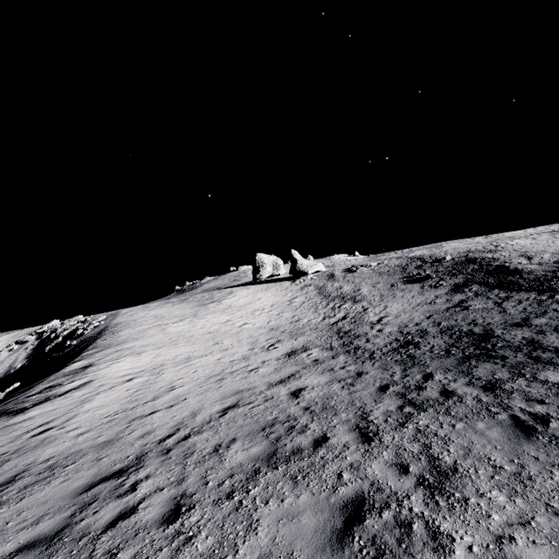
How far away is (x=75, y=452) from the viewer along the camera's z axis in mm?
8375

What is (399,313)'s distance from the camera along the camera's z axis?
82.9ft

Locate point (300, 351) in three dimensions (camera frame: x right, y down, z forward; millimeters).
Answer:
(1443, 4858, 18844)

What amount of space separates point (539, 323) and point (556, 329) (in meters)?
1.58

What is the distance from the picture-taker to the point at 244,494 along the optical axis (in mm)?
5090

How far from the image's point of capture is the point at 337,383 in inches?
438

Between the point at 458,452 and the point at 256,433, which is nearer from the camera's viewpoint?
the point at 458,452

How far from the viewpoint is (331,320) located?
28.8 m

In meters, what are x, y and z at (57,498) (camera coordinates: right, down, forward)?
(-4.86, 4.79, 6.11)

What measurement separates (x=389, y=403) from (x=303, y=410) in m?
2.57

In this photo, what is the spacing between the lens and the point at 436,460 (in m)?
5.09

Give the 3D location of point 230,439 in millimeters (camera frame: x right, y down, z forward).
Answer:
(-1320, 4287, 7477)

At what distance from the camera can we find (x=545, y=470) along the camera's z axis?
4359 millimetres

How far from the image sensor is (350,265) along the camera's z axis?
57281 mm

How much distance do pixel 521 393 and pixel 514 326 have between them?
9.00 m

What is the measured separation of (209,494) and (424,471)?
3.95 meters

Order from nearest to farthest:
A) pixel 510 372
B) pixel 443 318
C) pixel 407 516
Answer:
pixel 407 516 → pixel 510 372 → pixel 443 318

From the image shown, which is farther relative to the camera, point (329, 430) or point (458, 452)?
point (329, 430)

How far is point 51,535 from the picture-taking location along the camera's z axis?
4.93 metres

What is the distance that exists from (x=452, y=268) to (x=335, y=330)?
21378 mm

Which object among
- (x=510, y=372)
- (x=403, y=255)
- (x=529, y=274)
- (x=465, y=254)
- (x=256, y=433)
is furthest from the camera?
(x=403, y=255)

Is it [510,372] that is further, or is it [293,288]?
[293,288]

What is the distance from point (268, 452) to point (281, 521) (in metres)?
2.17
